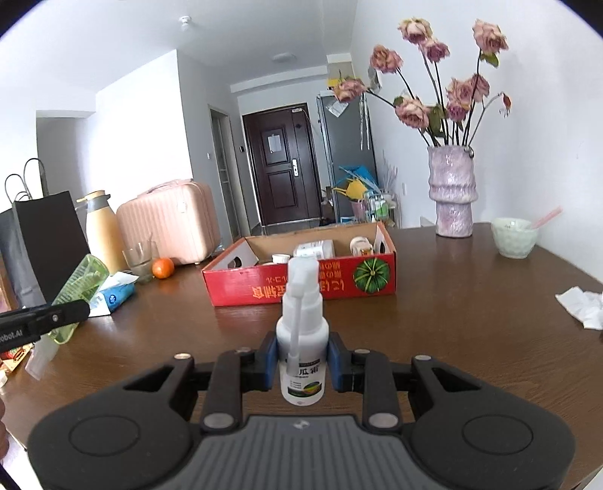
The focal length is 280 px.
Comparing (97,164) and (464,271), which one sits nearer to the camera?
(464,271)

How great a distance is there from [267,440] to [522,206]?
0.832 m

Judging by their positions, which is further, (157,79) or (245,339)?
(157,79)

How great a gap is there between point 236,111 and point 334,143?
2400 millimetres

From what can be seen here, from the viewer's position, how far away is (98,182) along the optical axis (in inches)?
110.85

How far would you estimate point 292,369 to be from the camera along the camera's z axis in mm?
123

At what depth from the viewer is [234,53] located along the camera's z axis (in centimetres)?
273.9

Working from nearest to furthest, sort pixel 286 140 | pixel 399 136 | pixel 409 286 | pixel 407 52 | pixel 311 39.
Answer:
1. pixel 409 286
2. pixel 407 52
3. pixel 399 136
4. pixel 311 39
5. pixel 286 140

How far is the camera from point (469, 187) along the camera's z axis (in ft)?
1.956

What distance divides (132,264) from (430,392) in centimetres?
84.2

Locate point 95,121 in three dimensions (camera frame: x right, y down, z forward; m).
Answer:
(-2.740, -1.993, 2.519)

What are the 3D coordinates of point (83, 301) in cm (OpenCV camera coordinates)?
(-18.3, 2.4, 17.9)

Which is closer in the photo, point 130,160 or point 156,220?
point 156,220

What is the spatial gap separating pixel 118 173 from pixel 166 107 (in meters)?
1.013

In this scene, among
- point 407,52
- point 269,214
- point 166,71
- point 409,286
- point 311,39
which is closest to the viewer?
point 409,286

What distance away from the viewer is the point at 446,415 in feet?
0.175

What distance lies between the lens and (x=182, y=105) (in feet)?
8.149

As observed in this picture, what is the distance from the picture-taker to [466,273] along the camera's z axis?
0.463 meters

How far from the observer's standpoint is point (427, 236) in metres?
0.703

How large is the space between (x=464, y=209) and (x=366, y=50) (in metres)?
2.432

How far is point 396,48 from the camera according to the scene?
125.2 centimetres

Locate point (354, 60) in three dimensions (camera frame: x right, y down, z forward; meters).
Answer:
(0.660, -2.691, 2.776)

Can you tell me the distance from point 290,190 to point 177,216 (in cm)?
435.6
